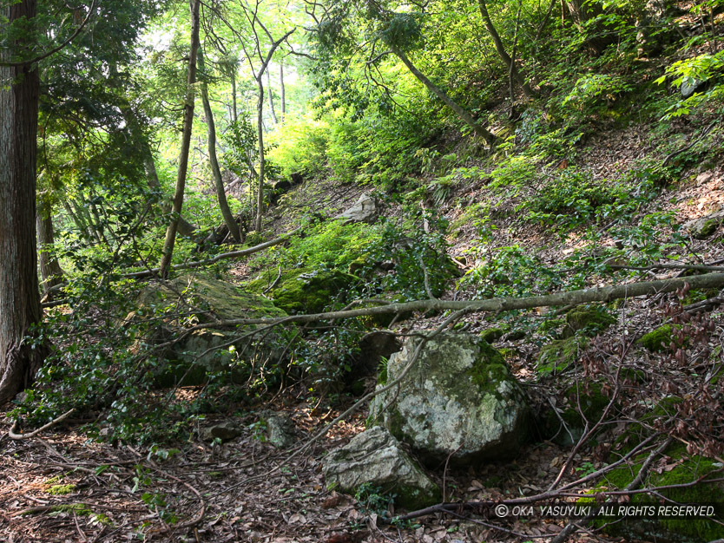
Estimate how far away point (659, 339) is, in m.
4.35
